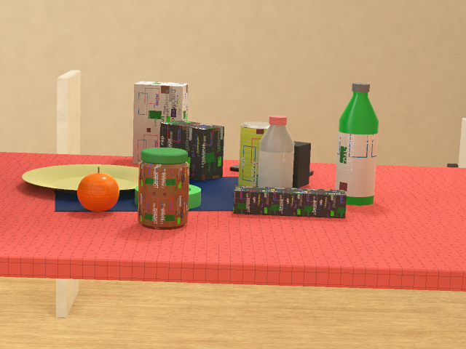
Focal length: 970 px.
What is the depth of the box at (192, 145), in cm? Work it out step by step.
Real size ≈ 10.9 cm
Endpoints: (192, 122), (192, 179)
Size in pixels = 179 - 122 = 57 px
Distance from the camera = focal length · real size / size in pixels = 970 · 10.9 / 57 = 185.5 cm
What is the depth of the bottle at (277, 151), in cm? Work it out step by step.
Real size ≈ 5.8 cm
Endpoints: (259, 150), (294, 152)
Size in pixels = √((294 - 259)² + (152 - 150)²) = 35 px
Distance from the camera = focal length · real size / size in pixels = 970 · 5.8 / 35 = 160.7 cm
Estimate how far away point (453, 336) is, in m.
3.153
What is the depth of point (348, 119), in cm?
164.0
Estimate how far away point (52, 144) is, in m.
4.248
